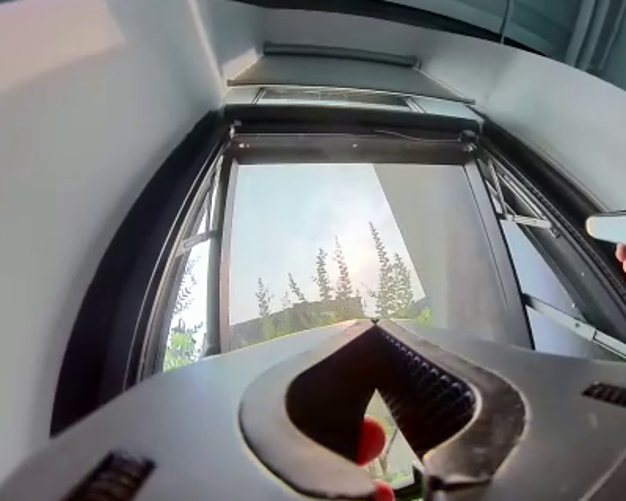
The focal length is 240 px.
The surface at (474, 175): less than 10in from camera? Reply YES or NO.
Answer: NO
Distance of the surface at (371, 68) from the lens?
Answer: Roughly 778mm
